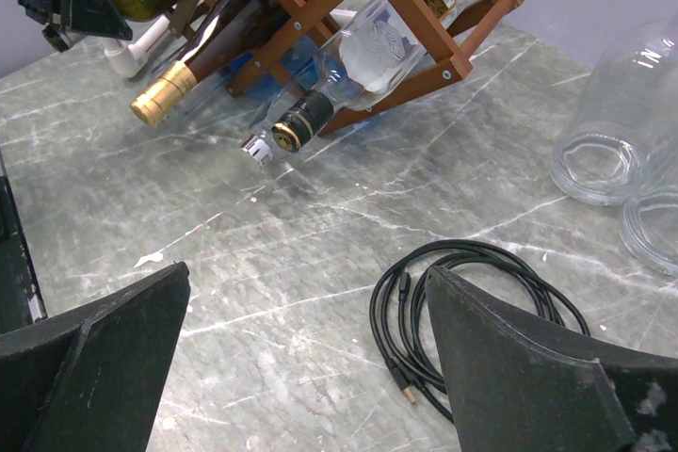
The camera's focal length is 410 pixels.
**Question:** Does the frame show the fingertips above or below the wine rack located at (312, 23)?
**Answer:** Below

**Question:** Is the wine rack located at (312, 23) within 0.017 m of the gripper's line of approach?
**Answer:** No

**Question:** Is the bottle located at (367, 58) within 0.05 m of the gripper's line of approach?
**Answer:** No

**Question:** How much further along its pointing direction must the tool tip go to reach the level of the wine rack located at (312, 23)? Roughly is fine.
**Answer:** 30 cm

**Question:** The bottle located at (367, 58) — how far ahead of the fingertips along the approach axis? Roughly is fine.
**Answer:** 25 cm

